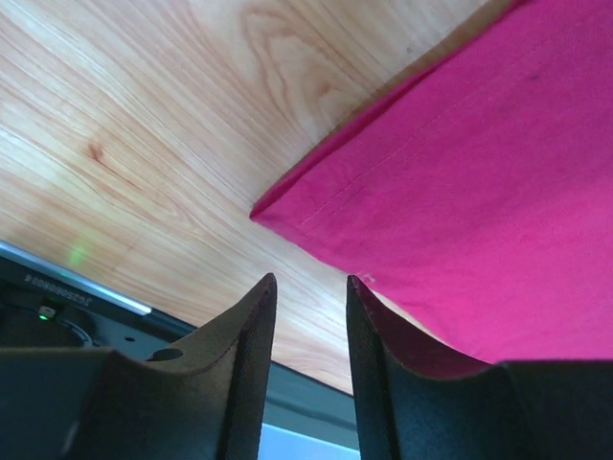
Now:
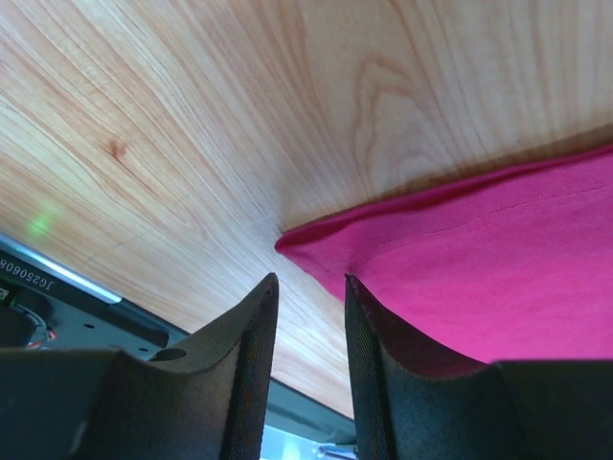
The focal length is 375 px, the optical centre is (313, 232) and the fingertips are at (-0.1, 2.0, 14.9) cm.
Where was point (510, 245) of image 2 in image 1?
[462, 164]
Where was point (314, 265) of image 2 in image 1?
[289, 229]
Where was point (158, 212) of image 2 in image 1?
[147, 206]
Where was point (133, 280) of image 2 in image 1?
[154, 285]
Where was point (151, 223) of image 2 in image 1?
[146, 219]
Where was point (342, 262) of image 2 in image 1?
[309, 217]
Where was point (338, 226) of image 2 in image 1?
[293, 182]
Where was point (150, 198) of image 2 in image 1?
[136, 194]
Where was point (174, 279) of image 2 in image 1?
[186, 277]
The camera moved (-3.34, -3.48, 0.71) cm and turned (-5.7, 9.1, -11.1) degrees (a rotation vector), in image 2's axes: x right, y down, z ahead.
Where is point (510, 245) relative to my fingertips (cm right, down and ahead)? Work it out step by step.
Same point in image 1: (462, 164)
Lens distortion: small
Without the rotation = (462, 164) rotated by (5.7, -9.1, 11.1) degrees = (412, 153)
Shift in x = 412 - 510 = -98 px
Pixels from centre = 412 - 313 = 99 px
Depth = (focal length * move right - pixels from centre * move ahead) / shift = (375 * (-3.34) - 99 * 0.71) / (-98) = (-1252.5 - 70.29) / (-98) = -1322.79 / (-98) = 13.5 cm
Right of the camera = (x - centre x) * depth / focal length = (510 - 313) * 13.5 / 375 = 7.1 cm
Down from the camera = (y - centre y) * depth / focal length = (245 - 232) * 13.5 / 375 = 0.5 cm
From the fingertips = (right, down, depth) - fingertips = (7.1, 0.5, 13.5) - (-0.1, 2.0, 14.9) = (7.2, -1.5, -1.4) cm
Is that point where the fingertips would close? no
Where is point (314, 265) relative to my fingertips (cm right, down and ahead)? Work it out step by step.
Same point in image 1: (289, 229)
Lens distortion: small
Without the rotation = (289, 229) rotated by (5.7, -9.1, 11.1) degrees = (233, 181)
Shift in y = 181 - 265 = -84 px
Pixels from centre = 181 - 232 = -51 px
Depth = (focal length * move down - pixels from centre * move ahead) / shift = (375 * (-3.48) - (-51) * 0.71) / (-84) = (-1305 - (-36.21)) / (-84) = -1268.79 / (-84) = 15.1 cm
Right of the camera = (x - centre x) * depth / focal length = (314 - 313) * 15.1 / 375 = 0.0 cm
Down from the camera = (y - centre y) * depth / focal length = (265 - 232) * 15.1 / 375 = 1.3 cm
From the fingertips = (right, down, depth) - fingertips = (0.0, 1.3, 15.1) - (-0.1, 2.0, 14.9) = (0.1, -0.7, 0.2) cm
Is that point where the fingertips would close? maybe
